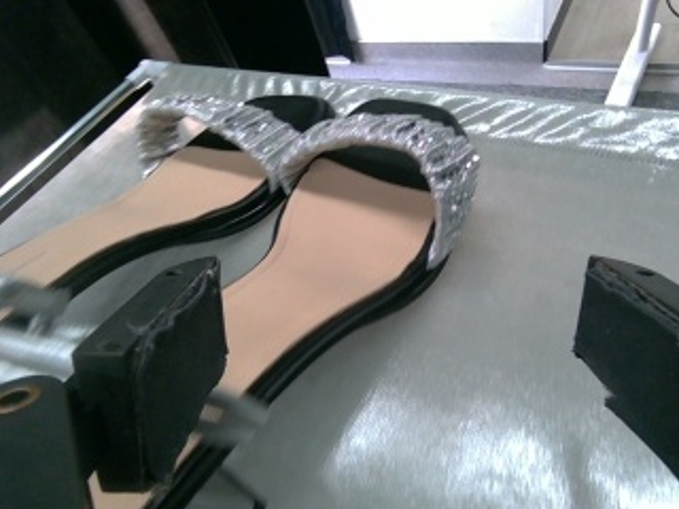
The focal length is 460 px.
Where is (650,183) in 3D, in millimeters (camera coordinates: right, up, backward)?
(126, 29, -180)

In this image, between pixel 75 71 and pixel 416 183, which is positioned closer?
pixel 416 183

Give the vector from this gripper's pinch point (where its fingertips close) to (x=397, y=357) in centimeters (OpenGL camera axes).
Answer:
(0.8, -3.2, -6.0)

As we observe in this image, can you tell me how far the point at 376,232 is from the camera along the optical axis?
201 millimetres

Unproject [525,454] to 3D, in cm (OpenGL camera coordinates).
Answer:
(5.7, -6.2, -13.9)

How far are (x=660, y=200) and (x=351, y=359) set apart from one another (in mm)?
137

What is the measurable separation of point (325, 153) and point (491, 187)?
0.084m

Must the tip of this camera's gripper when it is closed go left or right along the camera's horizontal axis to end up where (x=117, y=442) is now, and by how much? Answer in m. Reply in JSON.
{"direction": "left", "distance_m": 0.045}

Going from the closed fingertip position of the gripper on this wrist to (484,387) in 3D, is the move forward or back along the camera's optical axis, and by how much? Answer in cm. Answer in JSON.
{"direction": "forward", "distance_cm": 4.4}

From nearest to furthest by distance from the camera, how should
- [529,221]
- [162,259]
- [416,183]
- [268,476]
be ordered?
[268,476] → [529,221] → [416,183] → [162,259]

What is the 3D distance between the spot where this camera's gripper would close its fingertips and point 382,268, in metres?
0.074

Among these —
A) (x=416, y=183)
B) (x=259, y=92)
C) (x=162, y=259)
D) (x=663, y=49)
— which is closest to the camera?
(x=416, y=183)

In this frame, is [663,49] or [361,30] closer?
[663,49]

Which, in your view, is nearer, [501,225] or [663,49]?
[501,225]

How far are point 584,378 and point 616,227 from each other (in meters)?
0.064

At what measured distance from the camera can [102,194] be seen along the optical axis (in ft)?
0.988

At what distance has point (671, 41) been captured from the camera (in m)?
1.104

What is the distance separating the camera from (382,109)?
254 millimetres

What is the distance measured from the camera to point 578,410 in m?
0.142

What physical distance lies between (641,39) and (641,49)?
25mm

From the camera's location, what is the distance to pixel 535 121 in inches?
8.53

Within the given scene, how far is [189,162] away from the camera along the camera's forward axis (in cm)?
26.7

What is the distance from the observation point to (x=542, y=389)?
14.9 centimetres

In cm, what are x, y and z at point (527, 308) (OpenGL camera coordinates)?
(7.0, -2.0, -16.8)

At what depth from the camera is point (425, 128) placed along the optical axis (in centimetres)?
18.0

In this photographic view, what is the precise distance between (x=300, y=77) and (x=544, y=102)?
6.21 inches

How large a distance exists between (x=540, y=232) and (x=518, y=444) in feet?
0.278
